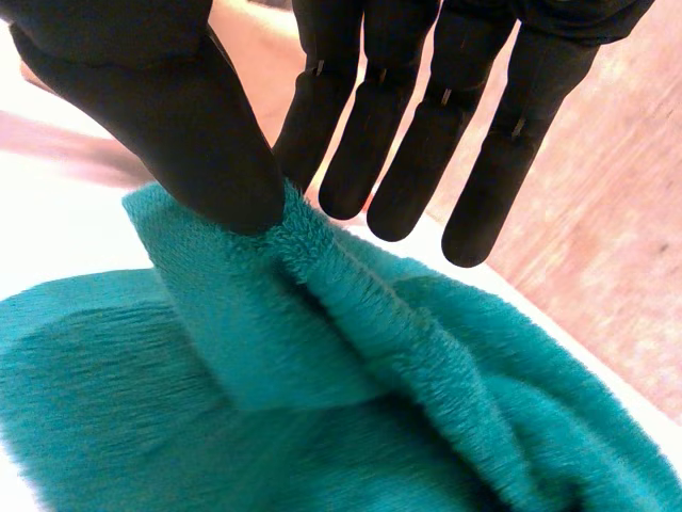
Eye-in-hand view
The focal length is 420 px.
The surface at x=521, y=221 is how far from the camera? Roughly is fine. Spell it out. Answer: five hundred eighty millimetres
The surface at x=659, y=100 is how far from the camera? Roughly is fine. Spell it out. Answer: four hundred eighty-two millimetres
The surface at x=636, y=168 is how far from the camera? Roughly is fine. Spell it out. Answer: four hundred ninety-four millimetres
